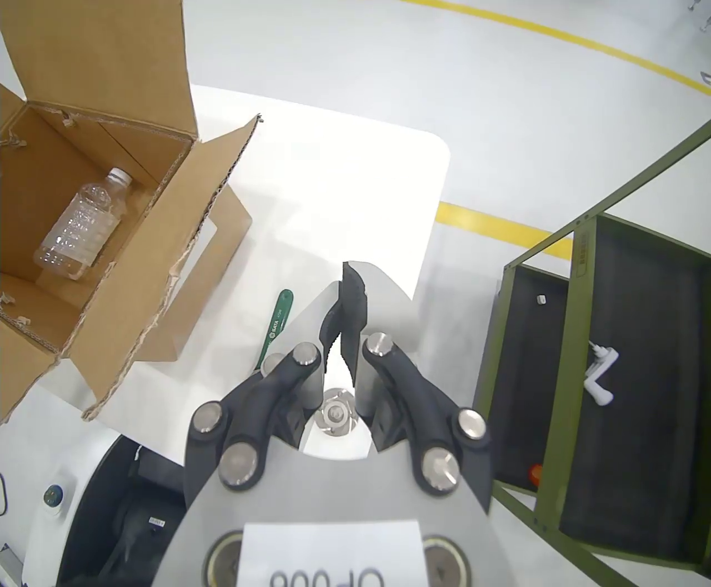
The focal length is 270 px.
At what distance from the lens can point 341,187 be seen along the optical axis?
1.408 feet

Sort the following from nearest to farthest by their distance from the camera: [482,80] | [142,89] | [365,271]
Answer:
[365,271], [142,89], [482,80]

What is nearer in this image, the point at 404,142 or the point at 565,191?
the point at 404,142

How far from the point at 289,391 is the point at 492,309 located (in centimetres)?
105.4

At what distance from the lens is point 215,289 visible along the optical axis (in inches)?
15.32

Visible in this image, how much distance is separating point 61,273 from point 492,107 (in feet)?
5.519

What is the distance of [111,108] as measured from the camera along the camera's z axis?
0.276m

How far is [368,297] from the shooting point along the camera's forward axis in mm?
103

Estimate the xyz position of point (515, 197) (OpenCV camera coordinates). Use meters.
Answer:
(0.722, -0.365, 1.112)

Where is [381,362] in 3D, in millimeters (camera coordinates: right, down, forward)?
(11, 25, 84)

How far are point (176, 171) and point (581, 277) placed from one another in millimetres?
738

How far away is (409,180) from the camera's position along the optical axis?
42.8cm

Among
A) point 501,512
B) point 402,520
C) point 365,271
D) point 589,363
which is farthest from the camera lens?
point 501,512

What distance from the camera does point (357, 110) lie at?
1263mm

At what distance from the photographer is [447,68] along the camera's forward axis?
1.341m

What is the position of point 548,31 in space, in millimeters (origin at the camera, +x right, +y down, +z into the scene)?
(1227, -1523, 1441)

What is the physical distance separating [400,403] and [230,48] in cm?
201.1

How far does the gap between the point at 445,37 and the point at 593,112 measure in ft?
2.931

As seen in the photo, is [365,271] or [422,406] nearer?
[422,406]

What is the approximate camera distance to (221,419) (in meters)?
0.071

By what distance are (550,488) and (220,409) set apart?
2.057 ft

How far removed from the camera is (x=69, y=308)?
37.0 cm

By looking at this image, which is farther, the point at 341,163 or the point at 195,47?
the point at 195,47
